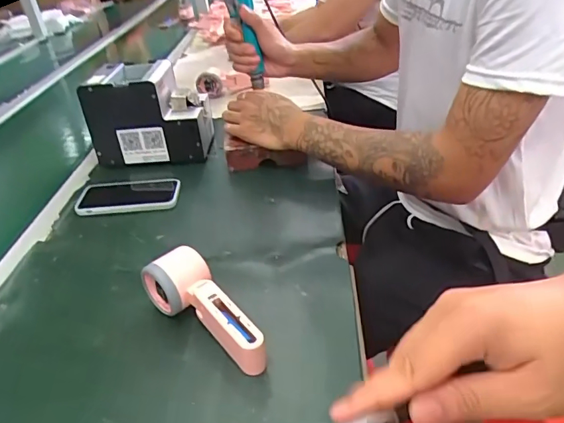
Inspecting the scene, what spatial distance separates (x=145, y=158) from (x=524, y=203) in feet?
1.905

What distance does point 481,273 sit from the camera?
705 mm

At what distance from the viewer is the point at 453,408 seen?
0.822 feet

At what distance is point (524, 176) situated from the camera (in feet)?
2.124

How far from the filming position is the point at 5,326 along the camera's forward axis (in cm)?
49.6

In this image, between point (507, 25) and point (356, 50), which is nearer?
point (507, 25)

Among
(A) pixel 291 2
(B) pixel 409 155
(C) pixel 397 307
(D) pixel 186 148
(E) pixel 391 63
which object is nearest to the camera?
(B) pixel 409 155

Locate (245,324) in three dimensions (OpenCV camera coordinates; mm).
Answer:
(-33, 101, 429)

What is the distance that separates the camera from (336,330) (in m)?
0.461

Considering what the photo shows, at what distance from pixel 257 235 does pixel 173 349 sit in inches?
7.46

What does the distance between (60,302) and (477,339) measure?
0.440m

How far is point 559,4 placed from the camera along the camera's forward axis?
486 mm

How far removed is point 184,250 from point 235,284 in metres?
0.076

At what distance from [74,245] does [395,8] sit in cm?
62.3

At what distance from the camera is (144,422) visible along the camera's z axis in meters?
0.402

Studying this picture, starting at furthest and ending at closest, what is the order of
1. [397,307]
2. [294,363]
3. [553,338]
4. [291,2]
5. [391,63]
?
[291,2], [391,63], [397,307], [294,363], [553,338]

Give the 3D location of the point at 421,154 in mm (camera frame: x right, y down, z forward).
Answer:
(170, -70, 585)

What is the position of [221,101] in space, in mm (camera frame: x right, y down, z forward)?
(-122, -223, 970)

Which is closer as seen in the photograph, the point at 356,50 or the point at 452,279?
the point at 452,279

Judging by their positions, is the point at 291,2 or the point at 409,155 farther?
the point at 291,2

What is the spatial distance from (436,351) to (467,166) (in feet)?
1.199

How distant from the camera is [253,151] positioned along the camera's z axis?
0.731 meters

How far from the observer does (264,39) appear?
759 mm
